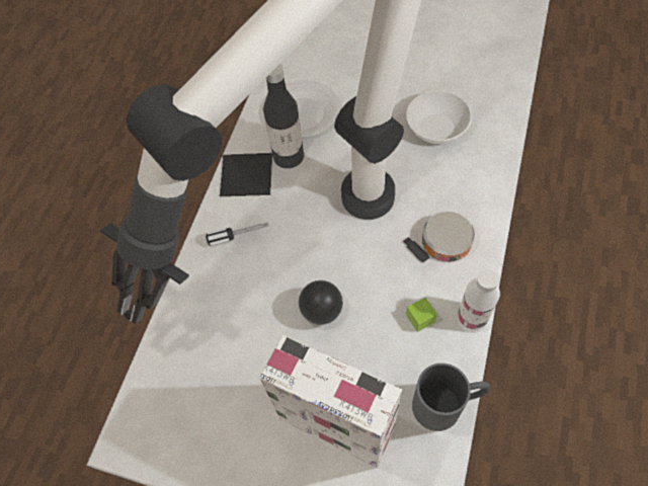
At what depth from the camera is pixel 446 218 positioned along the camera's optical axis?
3.522 ft

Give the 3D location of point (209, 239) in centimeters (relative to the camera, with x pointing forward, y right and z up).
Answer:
(109.2, -20.0, 0.6)

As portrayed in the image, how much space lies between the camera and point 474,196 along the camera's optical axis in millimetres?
1132

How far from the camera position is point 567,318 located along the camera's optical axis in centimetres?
168.4

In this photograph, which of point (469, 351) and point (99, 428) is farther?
point (99, 428)

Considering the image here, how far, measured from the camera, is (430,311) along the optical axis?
0.995 meters

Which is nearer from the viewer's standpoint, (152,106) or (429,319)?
(152,106)

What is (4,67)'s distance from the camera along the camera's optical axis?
88.61 inches

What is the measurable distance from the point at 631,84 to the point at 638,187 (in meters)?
0.399

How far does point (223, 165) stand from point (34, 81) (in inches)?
54.37

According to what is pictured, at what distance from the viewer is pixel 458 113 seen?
3.945 feet

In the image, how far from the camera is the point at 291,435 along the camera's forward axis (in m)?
0.949

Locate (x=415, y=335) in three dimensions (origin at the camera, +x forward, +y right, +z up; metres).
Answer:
(1.014, 0.147, -0.148)

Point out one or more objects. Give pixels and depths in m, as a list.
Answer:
- block [421, 314]: 0.994 m
- box [331, 400]: 0.750 m
- screwdriver [229, 234]: 1.096 m
- tile [246, 174]: 1.180 m

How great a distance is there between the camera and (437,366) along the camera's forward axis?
88.8 centimetres

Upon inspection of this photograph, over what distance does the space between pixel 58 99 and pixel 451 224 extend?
5.390ft

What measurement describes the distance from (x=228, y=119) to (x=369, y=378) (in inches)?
58.16
